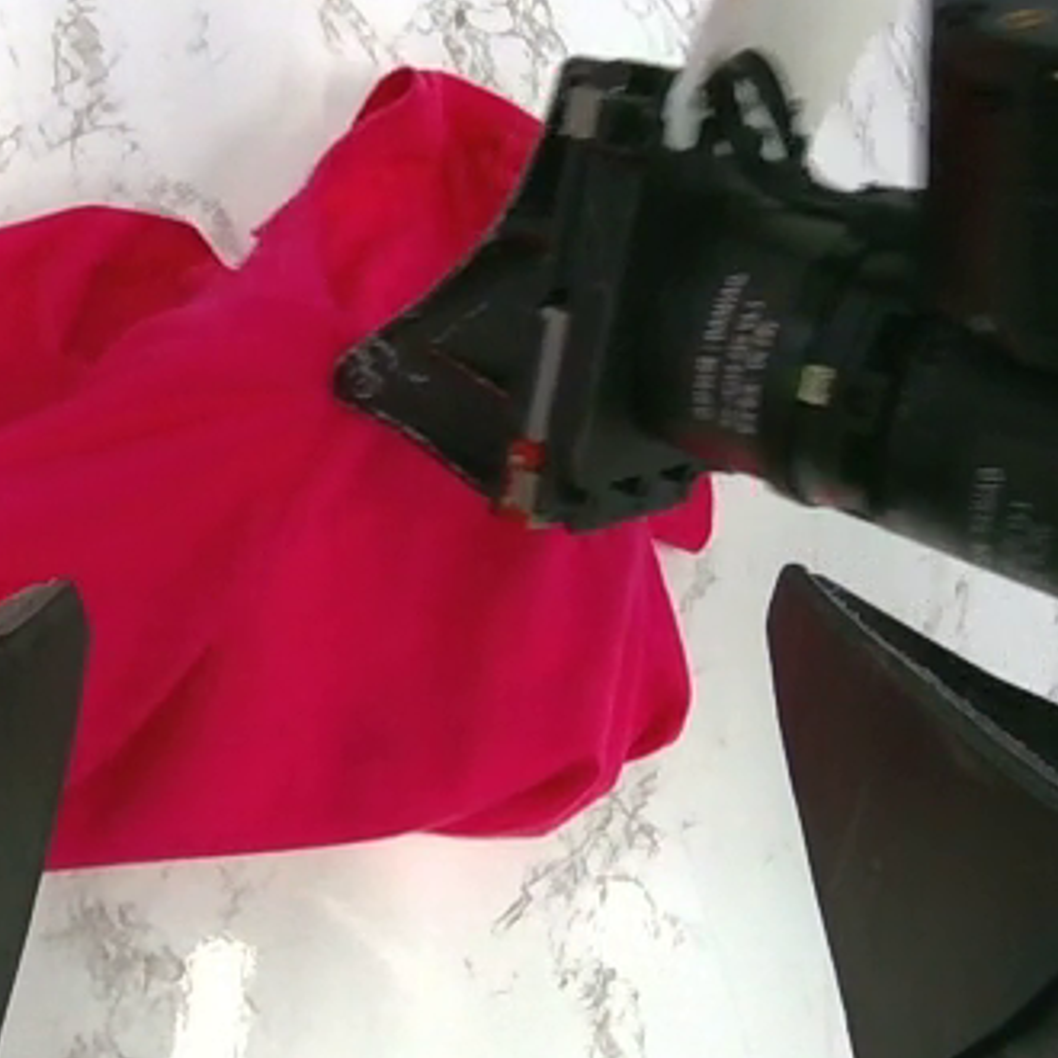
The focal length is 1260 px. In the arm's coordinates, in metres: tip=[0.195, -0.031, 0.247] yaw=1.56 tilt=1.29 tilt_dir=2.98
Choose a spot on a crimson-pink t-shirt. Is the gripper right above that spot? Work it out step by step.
Crimson-pink t-shirt: at (161, 575)
Going straight down, the gripper lands at: (45, 799)
Offset right in the image ≈ 0.020 m
Offset up in the image ≈ 0.059 m
Image right, in the arm's axes = (cos(yaw), sin(yaw)) = (cos(1.56), sin(1.56)) = (0.011, 1.000)
Image up, in the arm's axes = (-sin(yaw), cos(yaw)) = (-1.000, 0.011)
Move = offset right · image right + offset up · image up = 0.020 · (0.011, 1.000) + 0.059 · (-1.000, 0.011) = (-0.059, 0.021) m
Goal = tip + move = (0.195, -0.031) + (-0.059, 0.021) = (0.136, -0.010) m
Length of the move = √((-0.059)² + 0.021²) = 0.063 m
Lined up (within 0.02 m)? 0.063 ≥ 0.02, so no
